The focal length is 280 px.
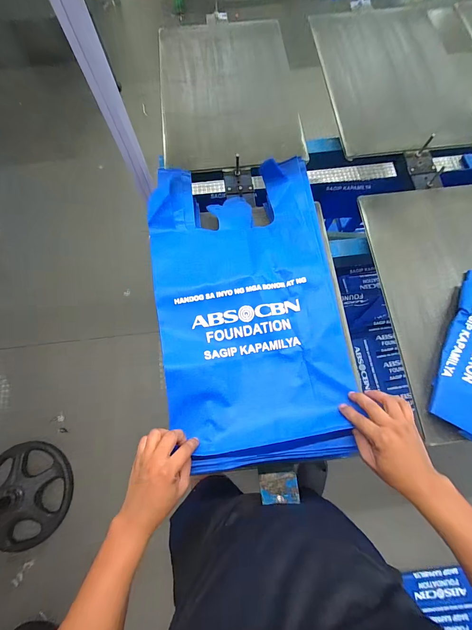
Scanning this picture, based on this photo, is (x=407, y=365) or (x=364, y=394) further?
(x=407, y=365)

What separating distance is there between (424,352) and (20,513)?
64.36 inches

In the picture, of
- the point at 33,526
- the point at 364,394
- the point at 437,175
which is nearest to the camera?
the point at 364,394

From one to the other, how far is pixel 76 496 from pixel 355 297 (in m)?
1.510

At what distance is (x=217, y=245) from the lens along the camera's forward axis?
1.918 feet

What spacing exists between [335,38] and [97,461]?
1.956 metres

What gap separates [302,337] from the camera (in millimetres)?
516

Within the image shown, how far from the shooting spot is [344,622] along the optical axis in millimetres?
224

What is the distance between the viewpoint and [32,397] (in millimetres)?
1729

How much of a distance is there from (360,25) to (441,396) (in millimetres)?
1171

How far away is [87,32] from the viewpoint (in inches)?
16.45

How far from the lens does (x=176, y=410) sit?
1.556 feet

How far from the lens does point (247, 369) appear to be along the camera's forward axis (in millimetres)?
512

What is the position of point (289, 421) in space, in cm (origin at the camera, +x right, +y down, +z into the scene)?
(9.3, 18.3, 48.0)

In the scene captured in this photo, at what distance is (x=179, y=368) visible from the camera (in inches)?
19.15

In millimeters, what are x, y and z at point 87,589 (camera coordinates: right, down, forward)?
(-178, 329, 334)

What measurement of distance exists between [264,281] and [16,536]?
156.4 cm

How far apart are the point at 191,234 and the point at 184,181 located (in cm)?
13.5

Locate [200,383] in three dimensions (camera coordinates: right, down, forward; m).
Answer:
(-0.063, 0.120, 0.490)

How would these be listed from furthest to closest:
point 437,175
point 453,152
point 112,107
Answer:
1. point 453,152
2. point 437,175
3. point 112,107

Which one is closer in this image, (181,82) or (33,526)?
(181,82)

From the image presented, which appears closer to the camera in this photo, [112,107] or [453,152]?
[112,107]

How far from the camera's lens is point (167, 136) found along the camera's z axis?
2.562 ft
